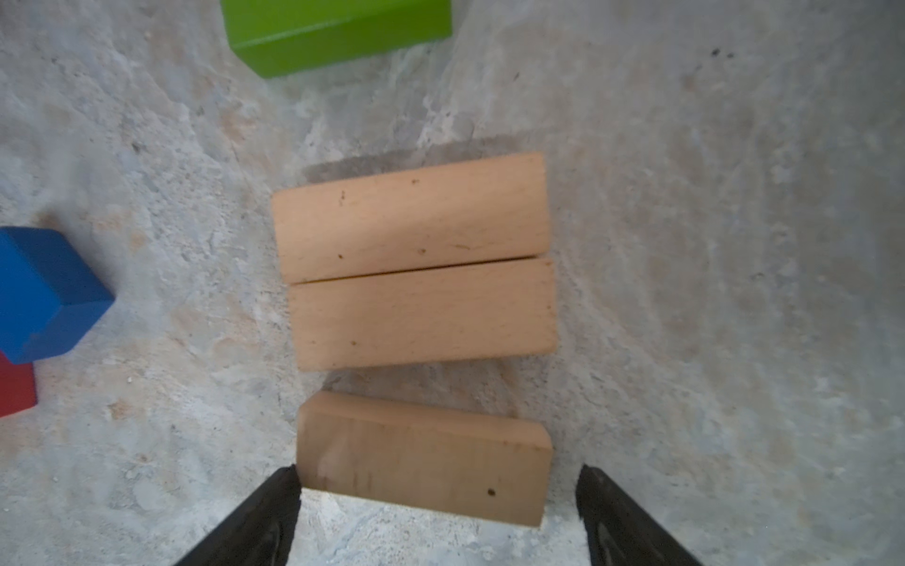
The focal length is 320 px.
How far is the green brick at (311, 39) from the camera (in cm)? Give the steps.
True size ≈ 5.7 cm
Edges: (227, 39), (439, 39)
Size in pixels = 439 − 227 = 212 px
Distance = focal length × true size / size in pixels = 320 × 5.7 / 212 = 8.6 cm
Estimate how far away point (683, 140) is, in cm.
9.1
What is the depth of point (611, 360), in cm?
9.9
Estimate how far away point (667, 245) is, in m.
0.094
